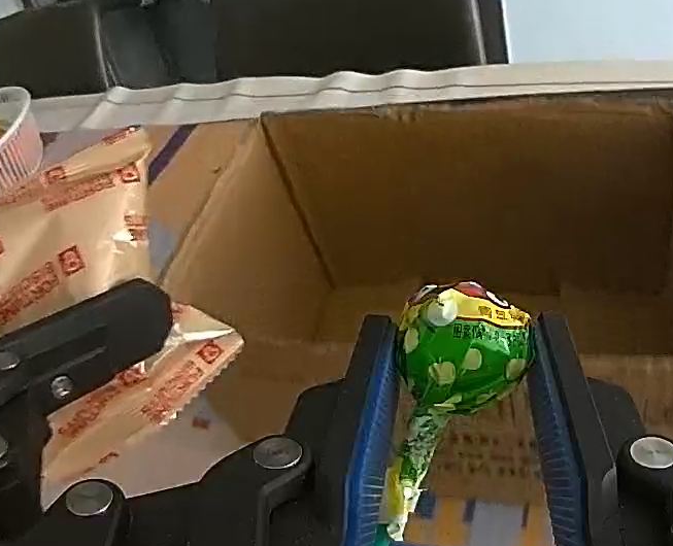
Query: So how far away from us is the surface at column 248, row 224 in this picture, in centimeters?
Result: It's 34.2 centimeters away.
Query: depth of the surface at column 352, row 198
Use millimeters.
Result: Estimated at 371 millimeters.
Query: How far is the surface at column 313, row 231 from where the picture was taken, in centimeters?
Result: Depth: 40.4 centimeters.
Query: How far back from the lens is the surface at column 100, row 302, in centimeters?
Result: Around 13.6 centimeters.
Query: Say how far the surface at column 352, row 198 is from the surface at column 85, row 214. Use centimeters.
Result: Straight line: 23.4 centimeters.
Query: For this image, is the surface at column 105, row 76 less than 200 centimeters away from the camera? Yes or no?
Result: Yes.
